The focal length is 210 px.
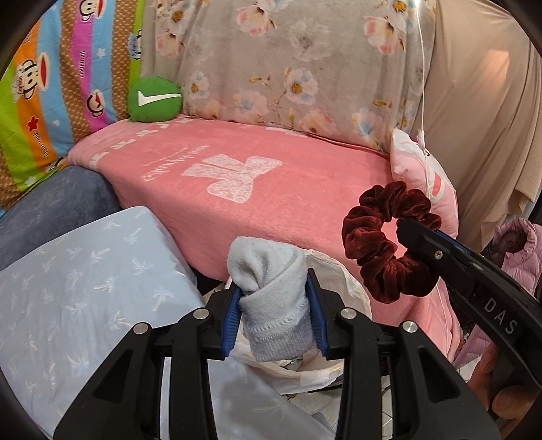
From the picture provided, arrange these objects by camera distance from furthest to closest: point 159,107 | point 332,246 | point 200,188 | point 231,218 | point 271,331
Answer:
1. point 159,107
2. point 200,188
3. point 231,218
4. point 332,246
5. point 271,331

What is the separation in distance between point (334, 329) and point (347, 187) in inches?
22.21

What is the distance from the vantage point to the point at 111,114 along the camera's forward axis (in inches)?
30.60

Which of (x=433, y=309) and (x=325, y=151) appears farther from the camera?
(x=325, y=151)

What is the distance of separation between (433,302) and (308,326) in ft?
2.205

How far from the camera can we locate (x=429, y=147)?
2.268 ft

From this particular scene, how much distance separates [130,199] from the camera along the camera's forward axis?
0.551m

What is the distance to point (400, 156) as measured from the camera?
56.1 centimetres

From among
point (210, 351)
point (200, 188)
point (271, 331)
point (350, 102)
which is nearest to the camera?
point (210, 351)

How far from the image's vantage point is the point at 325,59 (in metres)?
0.669

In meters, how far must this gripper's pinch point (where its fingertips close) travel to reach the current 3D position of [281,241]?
0.291

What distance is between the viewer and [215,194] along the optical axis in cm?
46.4

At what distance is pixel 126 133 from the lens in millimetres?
758

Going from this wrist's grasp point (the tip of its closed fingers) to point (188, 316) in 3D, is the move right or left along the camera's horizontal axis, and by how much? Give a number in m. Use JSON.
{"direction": "left", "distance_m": 0.035}

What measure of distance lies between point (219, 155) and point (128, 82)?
903mm

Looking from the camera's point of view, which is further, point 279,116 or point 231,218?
point 279,116

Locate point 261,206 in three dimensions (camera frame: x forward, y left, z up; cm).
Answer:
(45.9, 3.3, 3.3)

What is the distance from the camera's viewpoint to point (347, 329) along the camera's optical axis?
0.230 feet

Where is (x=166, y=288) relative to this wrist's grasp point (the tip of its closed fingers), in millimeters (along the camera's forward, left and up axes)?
(179, 187, -80)

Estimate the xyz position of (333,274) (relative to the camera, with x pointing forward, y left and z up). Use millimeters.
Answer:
(396, -114, -106)

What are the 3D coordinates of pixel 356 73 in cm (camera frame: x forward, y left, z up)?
(66.7, -34.1, 62.6)

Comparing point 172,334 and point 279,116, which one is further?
point 279,116

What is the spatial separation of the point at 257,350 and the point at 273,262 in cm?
4.7

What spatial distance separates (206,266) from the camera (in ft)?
1.750

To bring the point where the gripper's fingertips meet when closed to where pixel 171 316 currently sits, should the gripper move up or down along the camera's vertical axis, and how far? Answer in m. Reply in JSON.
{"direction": "down", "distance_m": 0.113}

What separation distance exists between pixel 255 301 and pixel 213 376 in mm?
227

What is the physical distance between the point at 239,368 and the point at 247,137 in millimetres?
788
